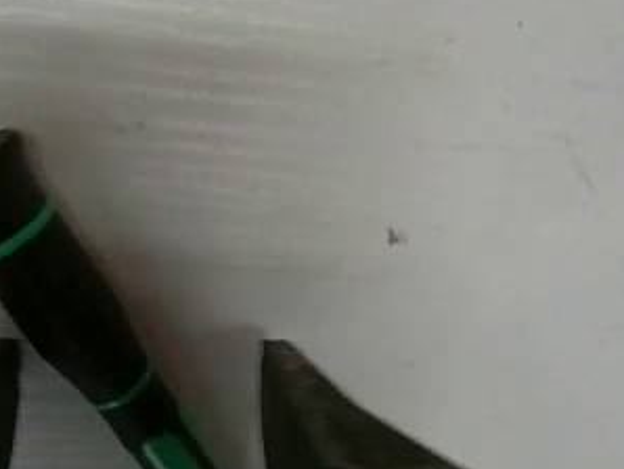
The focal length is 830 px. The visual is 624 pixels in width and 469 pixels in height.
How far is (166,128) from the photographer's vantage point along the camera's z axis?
0.136 metres

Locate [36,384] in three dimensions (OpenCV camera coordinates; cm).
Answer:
(-5.1, 2.8, 14.6)

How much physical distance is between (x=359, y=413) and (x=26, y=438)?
0.075 meters

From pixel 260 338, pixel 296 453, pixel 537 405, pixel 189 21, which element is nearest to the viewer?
pixel 296 453

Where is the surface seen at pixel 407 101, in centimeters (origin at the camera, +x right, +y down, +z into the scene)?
(1.6, -2.3, 14.6)

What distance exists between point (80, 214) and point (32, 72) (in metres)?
0.025

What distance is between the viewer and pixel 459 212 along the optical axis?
15.7cm

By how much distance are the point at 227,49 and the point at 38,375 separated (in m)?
0.068

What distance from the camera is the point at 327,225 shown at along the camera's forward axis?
0.151 meters

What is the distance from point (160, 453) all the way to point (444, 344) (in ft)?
0.196

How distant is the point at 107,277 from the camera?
5.60 inches

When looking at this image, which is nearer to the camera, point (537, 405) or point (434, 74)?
point (434, 74)

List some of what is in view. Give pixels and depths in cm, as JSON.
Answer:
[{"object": "slim green-handled screwdriver", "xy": [65, 310], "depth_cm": 12.8}]

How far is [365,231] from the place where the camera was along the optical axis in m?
0.153

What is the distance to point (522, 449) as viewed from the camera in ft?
0.597

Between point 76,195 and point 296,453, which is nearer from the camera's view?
point 296,453

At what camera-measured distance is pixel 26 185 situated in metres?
0.122

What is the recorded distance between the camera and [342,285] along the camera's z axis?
156mm
